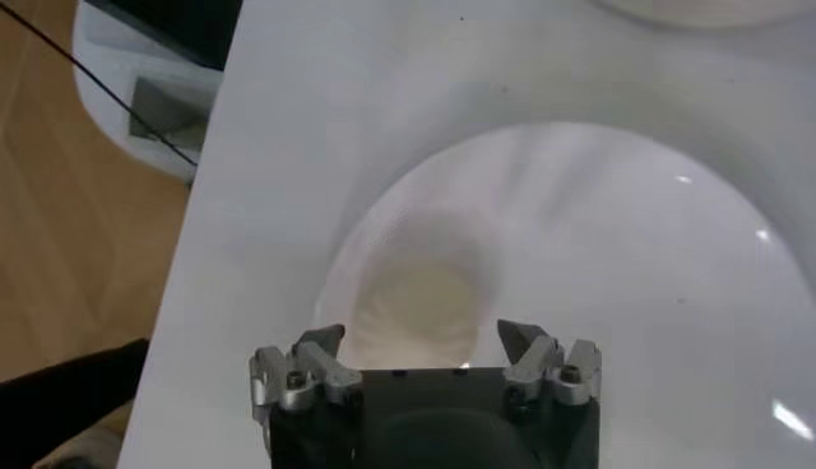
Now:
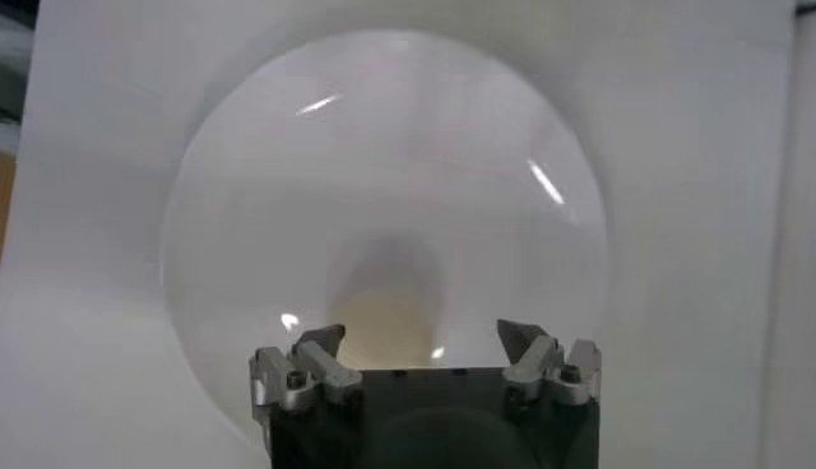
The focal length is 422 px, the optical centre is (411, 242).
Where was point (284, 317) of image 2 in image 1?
hidden
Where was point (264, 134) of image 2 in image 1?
[427, 220]
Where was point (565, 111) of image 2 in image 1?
[777, 220]
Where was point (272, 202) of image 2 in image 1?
[425, 292]
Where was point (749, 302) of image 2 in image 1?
out of view
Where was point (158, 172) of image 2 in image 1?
[311, 245]
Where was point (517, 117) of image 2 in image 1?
[721, 228]
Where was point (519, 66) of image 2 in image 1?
[722, 163]
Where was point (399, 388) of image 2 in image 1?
on the gripper
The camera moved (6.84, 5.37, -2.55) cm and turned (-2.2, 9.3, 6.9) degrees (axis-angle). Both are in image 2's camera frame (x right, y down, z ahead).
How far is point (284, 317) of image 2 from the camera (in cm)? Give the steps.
Same point in image 1: hidden, so can't triangulate
Depth ~ 30.9 cm
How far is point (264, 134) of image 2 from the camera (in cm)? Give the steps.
Same point in image 1: (427, 220)
Lens distortion: small
Corrected for the turn = (427, 220) rotated by (2.2, -9.3, -6.9) degrees = (355, 206)
Disparity in x = 355 - 264 = 91 px
Pixels from centre = 355 - 411 = -56 px
Depth = (focal length * move right - pixels from centre * move ahead) / disparity = (422 * 6.84 - (-56) * (-2.55)) / 91 = (2886.48 - 142.8) / 91 = 2743.68 / 91 = 30.2 cm
